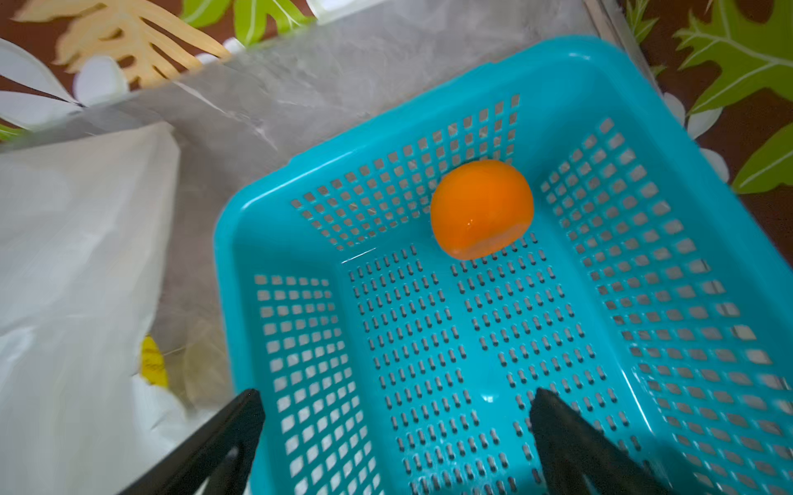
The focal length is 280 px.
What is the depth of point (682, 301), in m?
0.155
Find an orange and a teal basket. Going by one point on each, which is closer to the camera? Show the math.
Orange: pixel (483, 203), depth ≈ 18.7 cm
Teal basket: pixel (397, 349), depth ≈ 23.6 cm
Depths: 18.7 < 23.6
Closer to the camera: orange
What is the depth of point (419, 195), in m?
0.221
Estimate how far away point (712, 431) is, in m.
0.160
